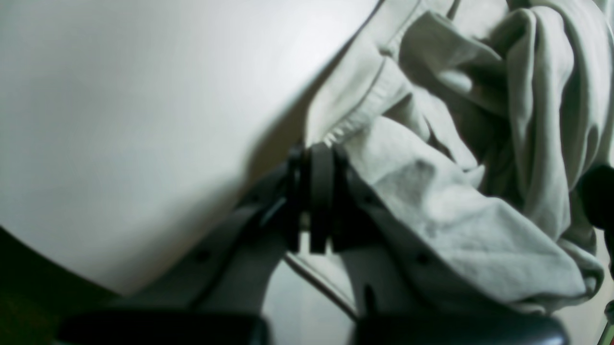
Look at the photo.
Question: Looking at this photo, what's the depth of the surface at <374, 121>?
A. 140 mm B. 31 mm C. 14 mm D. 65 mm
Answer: A

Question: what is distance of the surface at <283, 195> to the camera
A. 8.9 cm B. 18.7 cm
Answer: A

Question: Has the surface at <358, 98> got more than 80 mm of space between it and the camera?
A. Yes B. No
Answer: A

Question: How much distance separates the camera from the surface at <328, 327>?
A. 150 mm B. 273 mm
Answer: A

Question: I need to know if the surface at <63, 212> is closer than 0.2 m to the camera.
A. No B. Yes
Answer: B

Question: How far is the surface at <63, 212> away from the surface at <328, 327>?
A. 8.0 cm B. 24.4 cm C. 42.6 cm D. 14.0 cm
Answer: D

